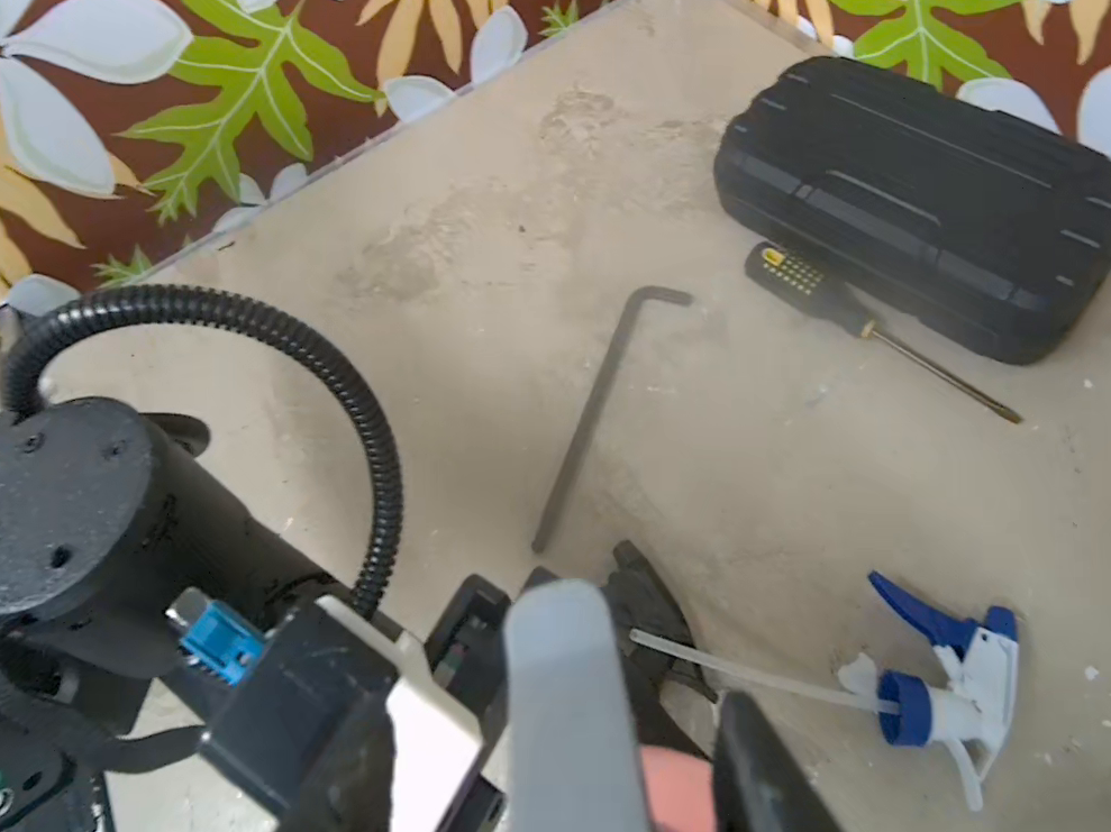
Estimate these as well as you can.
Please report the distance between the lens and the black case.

Depth: 48.1 cm.

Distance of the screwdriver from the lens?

52.8 cm or so.

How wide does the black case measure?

Looks like 14.2 cm.

